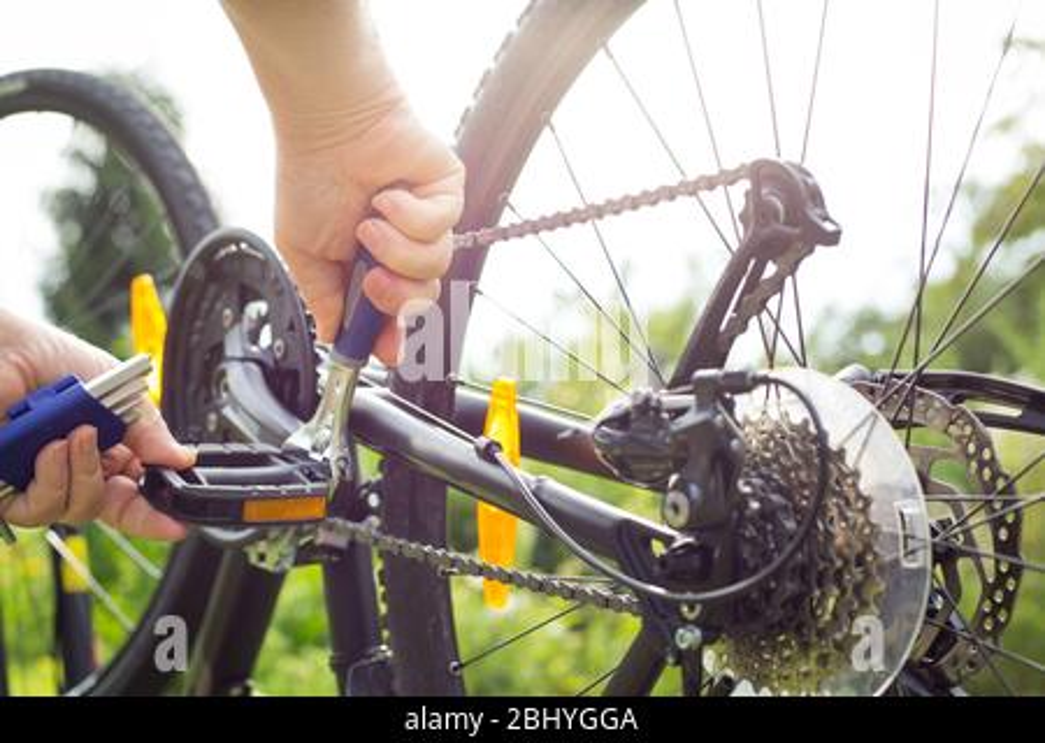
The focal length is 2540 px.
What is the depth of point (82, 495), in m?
1.258
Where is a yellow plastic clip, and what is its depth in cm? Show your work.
Location: (488, 514)
Opposite edges: (493, 607), (505, 379)
Apparent size = √((505 − 493)² + (607 − 379)²) = 228 px
Physical size ≈ 11.8 cm
Depth = focal length × physical size / apparent size = 2540 × 11.8 / 228 = 131.5 cm
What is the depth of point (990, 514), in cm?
121.6
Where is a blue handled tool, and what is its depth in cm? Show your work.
Location: (342, 377)
Opposite edges: (330, 493), (372, 256)
Apparent size = √((372 − 330)² + (493 − 256)²) = 241 px
Physical size ≈ 12.4 cm
Depth = focal length × physical size / apparent size = 2540 × 12.4 / 241 = 130.7 cm
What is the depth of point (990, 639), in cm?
122.0
